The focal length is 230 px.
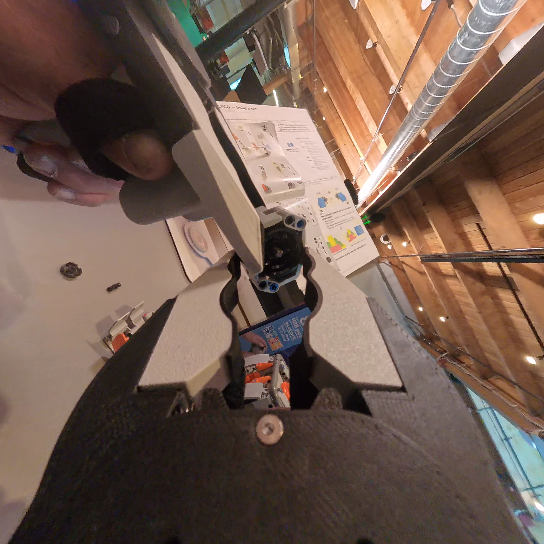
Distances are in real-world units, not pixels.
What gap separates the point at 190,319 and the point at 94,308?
0.215m

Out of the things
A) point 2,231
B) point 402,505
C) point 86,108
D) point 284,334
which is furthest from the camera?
point 284,334

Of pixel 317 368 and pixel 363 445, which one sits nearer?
pixel 363 445

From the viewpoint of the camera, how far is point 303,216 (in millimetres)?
479

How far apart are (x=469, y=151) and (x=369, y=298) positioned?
4.136 m

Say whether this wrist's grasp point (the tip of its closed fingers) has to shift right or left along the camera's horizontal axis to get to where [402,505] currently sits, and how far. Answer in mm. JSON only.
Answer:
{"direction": "right", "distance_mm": 22}

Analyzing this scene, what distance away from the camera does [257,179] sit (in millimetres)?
441

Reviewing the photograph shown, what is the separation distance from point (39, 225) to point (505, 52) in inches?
124.05

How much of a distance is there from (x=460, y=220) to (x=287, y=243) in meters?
4.962

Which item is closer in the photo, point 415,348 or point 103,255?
point 415,348

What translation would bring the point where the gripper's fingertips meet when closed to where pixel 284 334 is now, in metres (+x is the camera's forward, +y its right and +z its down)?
(0.296, 0.024, 0.138)

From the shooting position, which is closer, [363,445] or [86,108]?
[363,445]

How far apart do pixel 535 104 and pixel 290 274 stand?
11.703 feet

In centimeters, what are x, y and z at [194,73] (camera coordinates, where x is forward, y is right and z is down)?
(12.6, -4.2, -10.9)

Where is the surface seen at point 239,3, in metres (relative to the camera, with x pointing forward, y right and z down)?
(4.724, -0.672, -5.557)

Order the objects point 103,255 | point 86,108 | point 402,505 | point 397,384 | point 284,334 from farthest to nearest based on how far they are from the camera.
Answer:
point 284,334 → point 103,255 → point 86,108 → point 397,384 → point 402,505

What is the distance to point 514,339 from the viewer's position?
3.912 metres

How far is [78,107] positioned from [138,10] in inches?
1.69

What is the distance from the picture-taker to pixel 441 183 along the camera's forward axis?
3.858 metres

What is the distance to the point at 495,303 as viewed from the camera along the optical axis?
3.946 meters

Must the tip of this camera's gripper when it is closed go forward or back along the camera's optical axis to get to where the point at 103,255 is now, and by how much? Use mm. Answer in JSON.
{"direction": "forward", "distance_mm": 119}

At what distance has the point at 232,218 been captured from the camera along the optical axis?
0.101 metres

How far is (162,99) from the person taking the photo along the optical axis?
0.084 metres

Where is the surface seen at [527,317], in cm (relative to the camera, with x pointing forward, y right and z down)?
(344.8, 386.8, 69.1)

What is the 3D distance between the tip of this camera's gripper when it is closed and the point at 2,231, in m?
0.229

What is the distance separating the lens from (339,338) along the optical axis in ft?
0.247

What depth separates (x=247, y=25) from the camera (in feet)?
2.712
